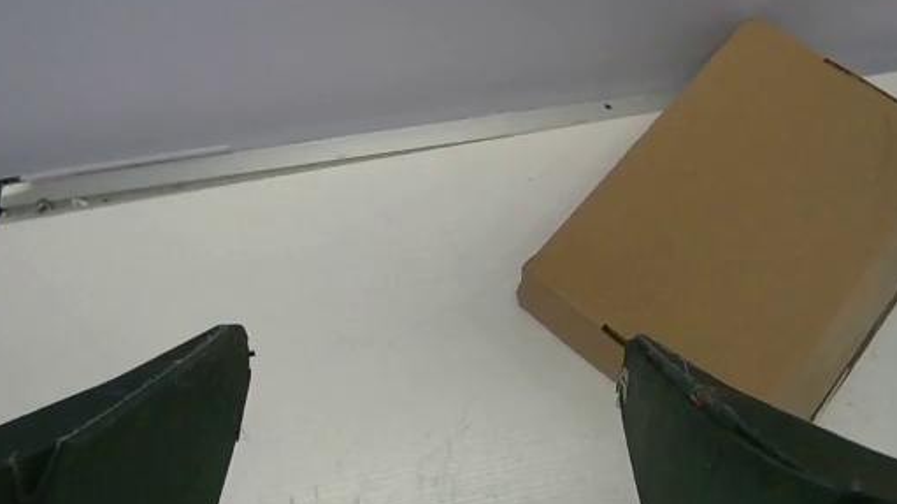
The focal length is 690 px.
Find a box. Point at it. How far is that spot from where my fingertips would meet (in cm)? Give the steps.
Where the fingertips would meet: at (431, 347), depth ≈ 14.9 cm
Box: at (757, 234), depth ≈ 42.0 cm
Forward = object depth − fingertip depth = 42.0 − 14.9 = 27.1 cm
Right of the fingertips ≈ 19.0 cm
Down from the fingertips ≈ -3.8 cm
Distance = √(forward² + right² + down²) = √(27.1² + 19.0² + (-3.8)²) = 33.3 cm
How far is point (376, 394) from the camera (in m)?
0.463
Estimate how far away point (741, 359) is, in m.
0.393
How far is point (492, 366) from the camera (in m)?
0.466
